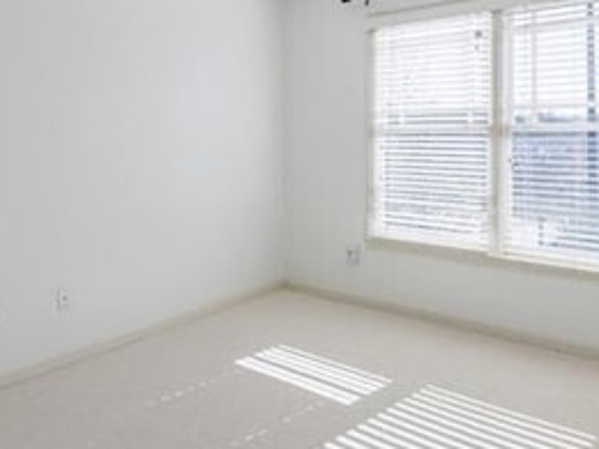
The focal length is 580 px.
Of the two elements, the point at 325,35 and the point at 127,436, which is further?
the point at 325,35

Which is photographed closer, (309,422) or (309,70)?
(309,422)

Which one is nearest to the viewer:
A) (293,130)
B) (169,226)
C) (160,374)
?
(160,374)

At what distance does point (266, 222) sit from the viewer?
15.7ft

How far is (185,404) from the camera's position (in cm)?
294

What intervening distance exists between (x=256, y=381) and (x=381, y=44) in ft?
8.24

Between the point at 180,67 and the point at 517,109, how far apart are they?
2.23m

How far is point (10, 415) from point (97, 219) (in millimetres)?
1132

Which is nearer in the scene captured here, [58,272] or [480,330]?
[58,272]

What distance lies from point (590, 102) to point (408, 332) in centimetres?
181

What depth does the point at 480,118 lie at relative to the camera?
384 centimetres

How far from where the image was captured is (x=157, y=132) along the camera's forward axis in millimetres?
3764

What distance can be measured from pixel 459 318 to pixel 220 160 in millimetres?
1988

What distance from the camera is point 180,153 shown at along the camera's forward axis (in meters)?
3.96

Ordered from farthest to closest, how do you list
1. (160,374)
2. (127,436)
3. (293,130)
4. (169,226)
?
(293,130), (169,226), (160,374), (127,436)

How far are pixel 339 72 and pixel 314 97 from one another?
308 millimetres

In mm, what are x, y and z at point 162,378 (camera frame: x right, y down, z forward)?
(-737, 782, 3205)

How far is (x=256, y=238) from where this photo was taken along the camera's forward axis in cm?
471

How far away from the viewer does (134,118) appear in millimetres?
3588

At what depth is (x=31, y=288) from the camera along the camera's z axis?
314cm

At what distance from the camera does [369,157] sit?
437 cm

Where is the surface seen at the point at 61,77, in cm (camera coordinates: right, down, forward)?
(-135, -84, 311)

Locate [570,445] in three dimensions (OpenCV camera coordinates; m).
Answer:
(1.11, 0.89, 2.66)
